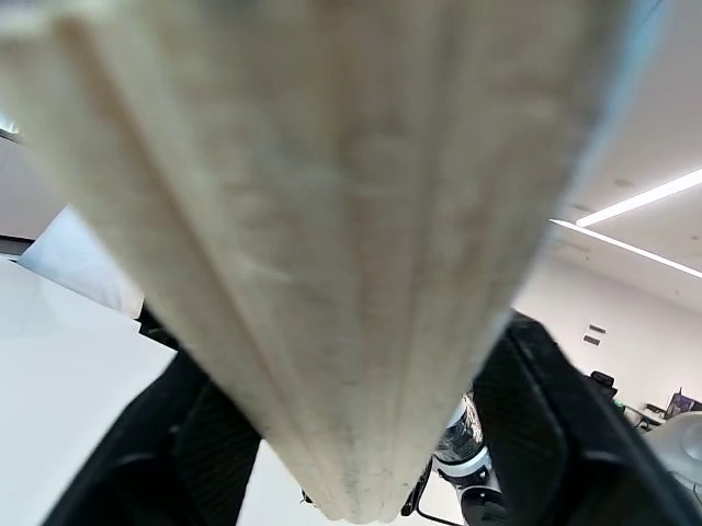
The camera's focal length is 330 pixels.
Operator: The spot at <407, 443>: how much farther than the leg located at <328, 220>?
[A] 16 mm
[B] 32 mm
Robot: [B] 32 mm
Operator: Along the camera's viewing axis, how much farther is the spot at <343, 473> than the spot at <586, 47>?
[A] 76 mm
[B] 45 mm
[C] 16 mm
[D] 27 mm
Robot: [B] 45 mm
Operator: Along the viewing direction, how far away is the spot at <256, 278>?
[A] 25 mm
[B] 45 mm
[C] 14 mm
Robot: [B] 45 mm
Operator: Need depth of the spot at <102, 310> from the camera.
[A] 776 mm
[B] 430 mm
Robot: [A] 776 mm
